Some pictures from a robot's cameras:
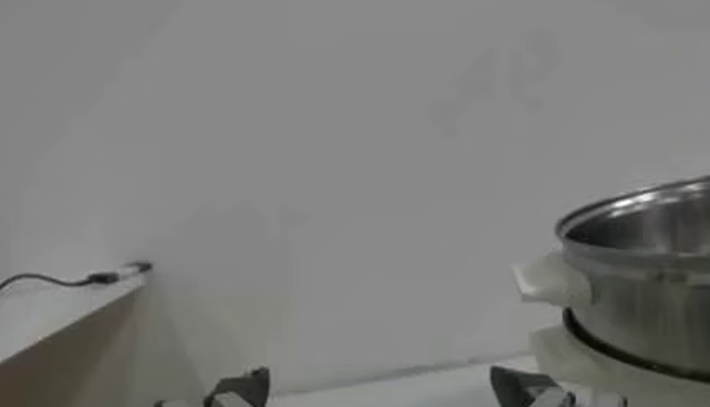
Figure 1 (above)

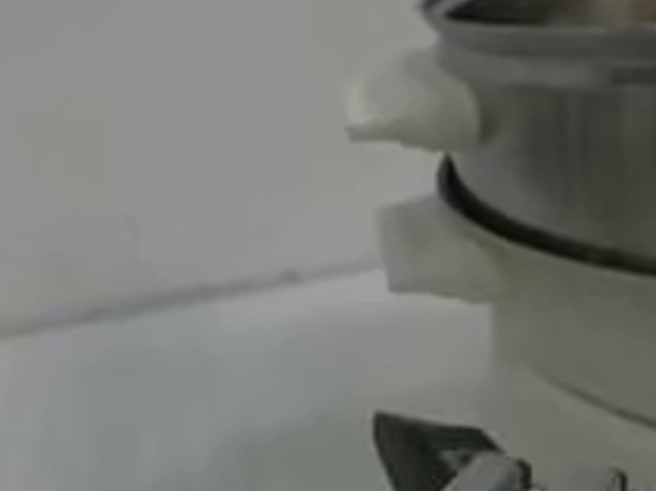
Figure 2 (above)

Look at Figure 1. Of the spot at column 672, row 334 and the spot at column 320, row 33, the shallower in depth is the spot at column 672, row 334.
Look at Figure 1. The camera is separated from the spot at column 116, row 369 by 76 cm.
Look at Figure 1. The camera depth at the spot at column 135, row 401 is 77 cm.
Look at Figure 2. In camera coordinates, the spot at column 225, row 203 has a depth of 73 cm.
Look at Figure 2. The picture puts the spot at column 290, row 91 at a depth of 71 cm.
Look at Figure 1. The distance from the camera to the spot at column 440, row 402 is 64 cm.
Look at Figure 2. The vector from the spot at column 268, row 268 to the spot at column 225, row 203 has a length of 6 cm.
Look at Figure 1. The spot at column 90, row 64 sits 72 cm from the camera.
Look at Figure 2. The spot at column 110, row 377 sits 65 cm from the camera.
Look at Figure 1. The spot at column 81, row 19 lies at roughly 71 cm from the camera.
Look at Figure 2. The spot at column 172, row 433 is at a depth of 57 cm.
